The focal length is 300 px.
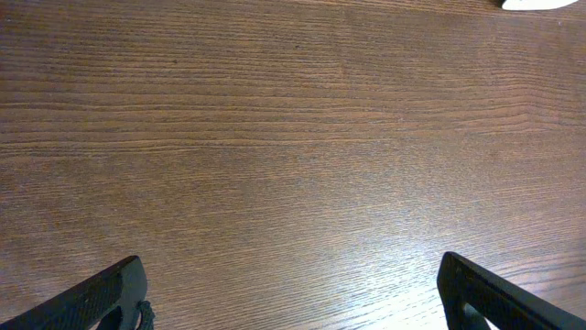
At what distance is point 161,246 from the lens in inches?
7.90

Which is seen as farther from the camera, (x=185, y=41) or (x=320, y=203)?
(x=320, y=203)

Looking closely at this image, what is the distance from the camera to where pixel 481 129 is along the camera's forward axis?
271 millimetres

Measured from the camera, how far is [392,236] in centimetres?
25.0

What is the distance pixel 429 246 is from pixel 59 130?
0.958 feet

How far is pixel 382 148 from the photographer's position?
0.244 metres

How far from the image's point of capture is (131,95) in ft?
0.628

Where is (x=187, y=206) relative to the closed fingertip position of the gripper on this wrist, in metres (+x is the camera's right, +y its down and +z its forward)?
(-0.072, -0.006, 0.109)

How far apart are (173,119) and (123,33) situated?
6.2 cm

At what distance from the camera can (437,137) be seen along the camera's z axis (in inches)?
10.17

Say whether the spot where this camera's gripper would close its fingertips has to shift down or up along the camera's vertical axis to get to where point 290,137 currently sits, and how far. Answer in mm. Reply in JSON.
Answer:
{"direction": "up", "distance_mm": 54}

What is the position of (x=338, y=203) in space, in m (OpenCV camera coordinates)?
(0.035, 0.029, 0.235)

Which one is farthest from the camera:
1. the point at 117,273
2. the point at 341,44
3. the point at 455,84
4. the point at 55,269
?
the point at 455,84

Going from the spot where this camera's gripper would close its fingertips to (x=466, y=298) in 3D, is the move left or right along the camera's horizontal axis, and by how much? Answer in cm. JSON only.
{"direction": "right", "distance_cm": 4.7}

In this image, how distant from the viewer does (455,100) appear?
0.859 ft

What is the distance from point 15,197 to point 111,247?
6.1 centimetres

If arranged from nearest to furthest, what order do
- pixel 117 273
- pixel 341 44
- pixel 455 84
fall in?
1. pixel 117 273
2. pixel 341 44
3. pixel 455 84

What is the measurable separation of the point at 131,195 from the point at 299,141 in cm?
12.1

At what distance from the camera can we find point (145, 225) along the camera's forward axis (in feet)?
0.647

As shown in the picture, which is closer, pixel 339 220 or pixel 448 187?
pixel 339 220

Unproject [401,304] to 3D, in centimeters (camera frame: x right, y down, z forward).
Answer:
(9.3, 12.0, 25.6)

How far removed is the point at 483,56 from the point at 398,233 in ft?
0.586

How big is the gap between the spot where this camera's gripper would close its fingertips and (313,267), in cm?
14.5

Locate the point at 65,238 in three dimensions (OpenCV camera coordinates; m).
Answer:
(-0.144, 0.046, 0.185)

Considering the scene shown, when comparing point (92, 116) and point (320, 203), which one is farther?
point (320, 203)

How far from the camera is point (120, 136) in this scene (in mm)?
191

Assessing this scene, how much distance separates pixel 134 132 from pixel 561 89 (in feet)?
1.289
